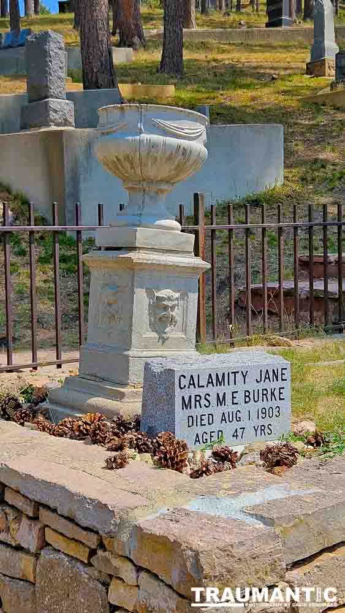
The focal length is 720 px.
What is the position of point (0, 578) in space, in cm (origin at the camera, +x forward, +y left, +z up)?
(330, 79, -125)

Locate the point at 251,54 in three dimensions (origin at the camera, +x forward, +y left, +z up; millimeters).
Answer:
(24906, -2741, 8743)

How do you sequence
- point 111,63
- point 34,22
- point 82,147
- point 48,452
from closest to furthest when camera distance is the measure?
point 48,452
point 82,147
point 111,63
point 34,22

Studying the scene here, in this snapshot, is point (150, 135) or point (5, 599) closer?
point (5, 599)

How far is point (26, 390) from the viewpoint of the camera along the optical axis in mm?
5250

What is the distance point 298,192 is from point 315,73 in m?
9.52

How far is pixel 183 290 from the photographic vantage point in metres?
4.62

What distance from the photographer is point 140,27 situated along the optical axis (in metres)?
25.0

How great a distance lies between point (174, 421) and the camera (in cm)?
362

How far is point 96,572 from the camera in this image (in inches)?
110

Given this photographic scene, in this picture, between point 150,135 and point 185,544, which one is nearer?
point 185,544

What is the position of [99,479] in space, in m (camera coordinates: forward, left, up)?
(3.03, 0.31, -0.73)

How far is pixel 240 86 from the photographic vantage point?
63.0 feet

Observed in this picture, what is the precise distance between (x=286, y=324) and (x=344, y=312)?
99cm

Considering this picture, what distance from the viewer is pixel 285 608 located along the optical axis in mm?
2447

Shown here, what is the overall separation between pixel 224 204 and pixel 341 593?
10.7m

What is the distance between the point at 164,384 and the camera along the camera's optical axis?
366 centimetres

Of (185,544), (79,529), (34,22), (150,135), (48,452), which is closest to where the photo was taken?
(185,544)

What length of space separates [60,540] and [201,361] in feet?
4.21

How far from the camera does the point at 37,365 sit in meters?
6.22

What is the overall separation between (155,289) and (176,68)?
58.2 ft

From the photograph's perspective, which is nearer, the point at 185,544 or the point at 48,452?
the point at 185,544

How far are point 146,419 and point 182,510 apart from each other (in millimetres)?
1222
